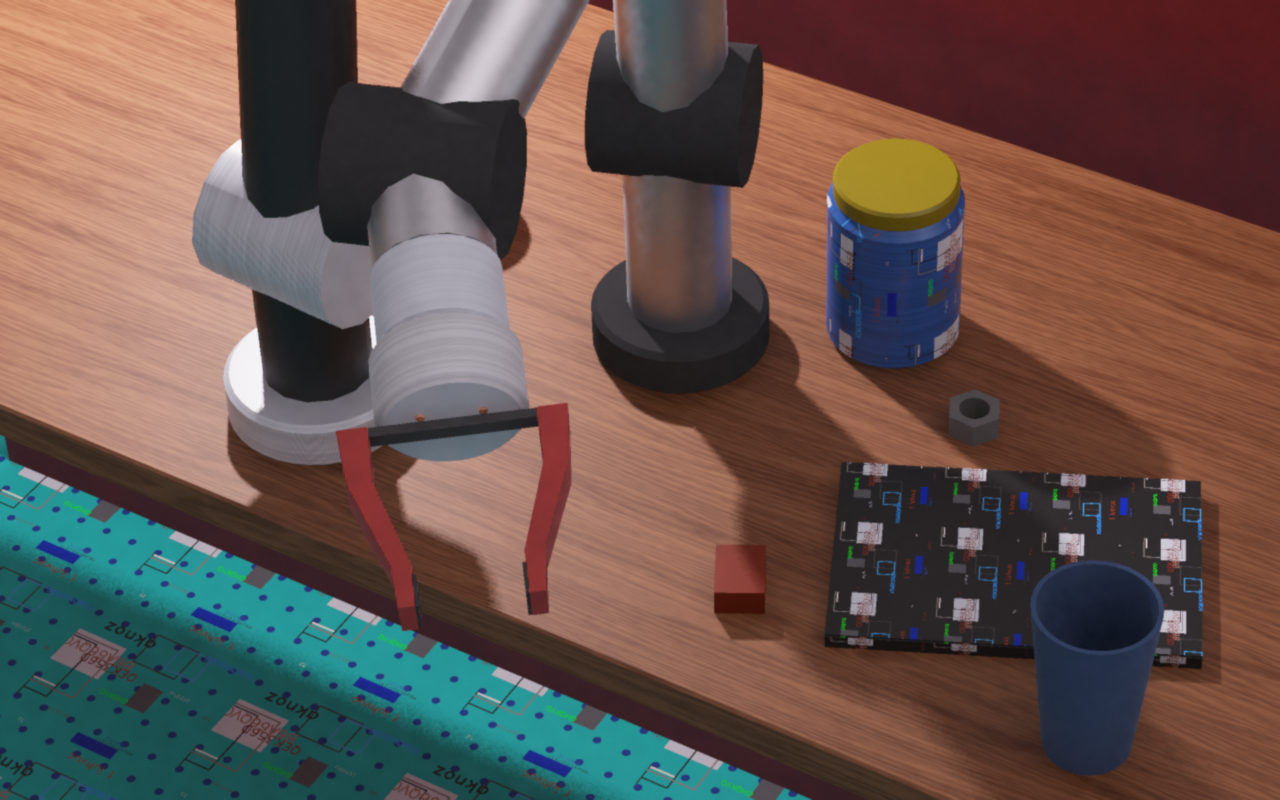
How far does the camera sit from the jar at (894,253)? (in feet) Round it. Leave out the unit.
8

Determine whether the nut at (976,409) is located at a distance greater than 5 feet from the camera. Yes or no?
yes

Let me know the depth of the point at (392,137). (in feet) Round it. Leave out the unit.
7

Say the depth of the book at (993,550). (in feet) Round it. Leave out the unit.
7

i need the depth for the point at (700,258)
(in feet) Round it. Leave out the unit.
8

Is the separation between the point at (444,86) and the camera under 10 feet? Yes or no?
yes

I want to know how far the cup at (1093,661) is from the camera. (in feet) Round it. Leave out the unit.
7

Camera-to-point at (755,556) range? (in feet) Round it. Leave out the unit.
7

